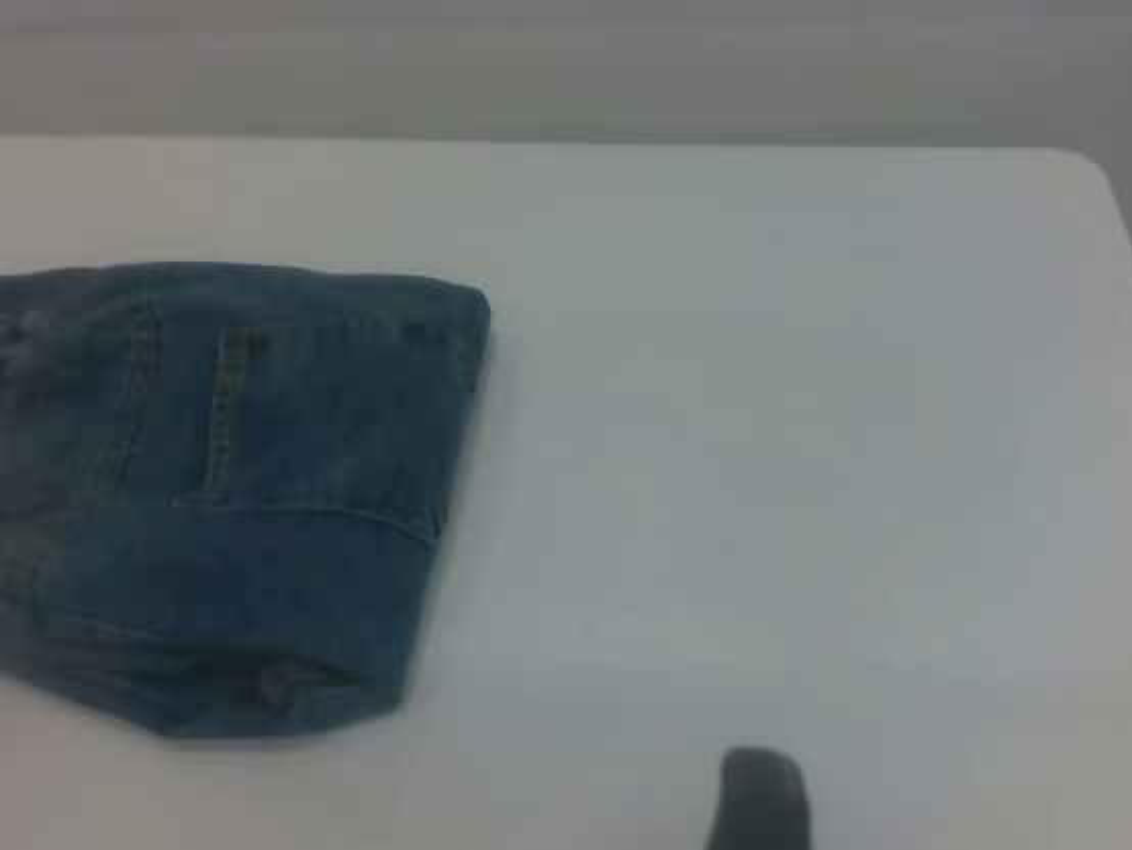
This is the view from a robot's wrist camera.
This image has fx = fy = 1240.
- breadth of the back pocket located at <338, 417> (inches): 4.1
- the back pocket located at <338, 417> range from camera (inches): 21.0
